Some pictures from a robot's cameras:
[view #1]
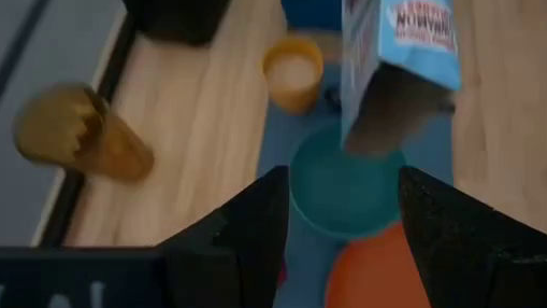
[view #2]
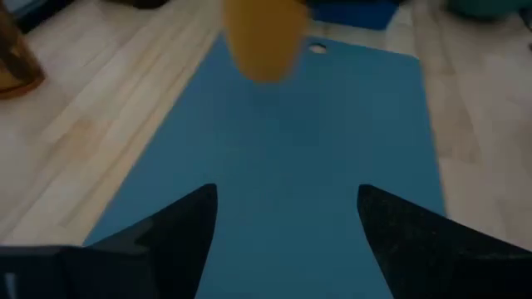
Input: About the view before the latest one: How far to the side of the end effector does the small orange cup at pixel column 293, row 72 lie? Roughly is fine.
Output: 5 cm to the left
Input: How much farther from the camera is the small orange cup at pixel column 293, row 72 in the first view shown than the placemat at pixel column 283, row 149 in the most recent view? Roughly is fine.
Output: 20 cm
